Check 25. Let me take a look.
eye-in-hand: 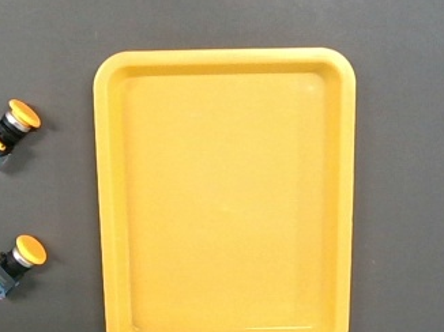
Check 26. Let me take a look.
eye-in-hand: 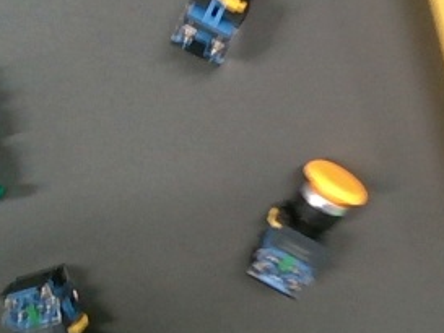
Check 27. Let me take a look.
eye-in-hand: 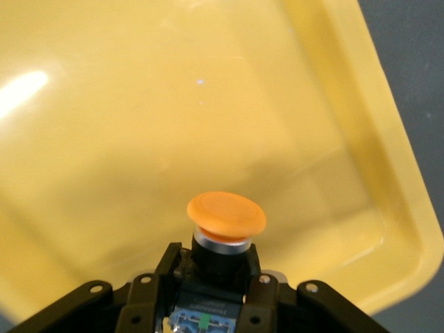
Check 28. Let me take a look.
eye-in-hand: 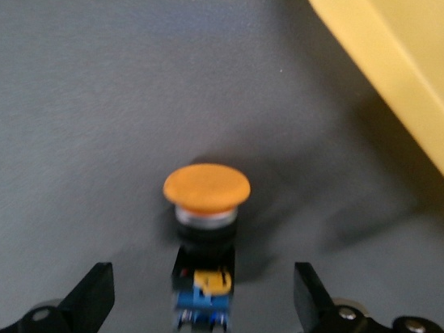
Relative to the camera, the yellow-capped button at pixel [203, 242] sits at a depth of 140 millimeters.
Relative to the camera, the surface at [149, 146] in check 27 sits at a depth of 169 millimeters.
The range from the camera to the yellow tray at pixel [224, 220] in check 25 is 582 millimeters.
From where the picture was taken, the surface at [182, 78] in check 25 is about 563 millimeters away.
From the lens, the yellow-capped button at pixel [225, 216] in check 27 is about 121 millimeters away.
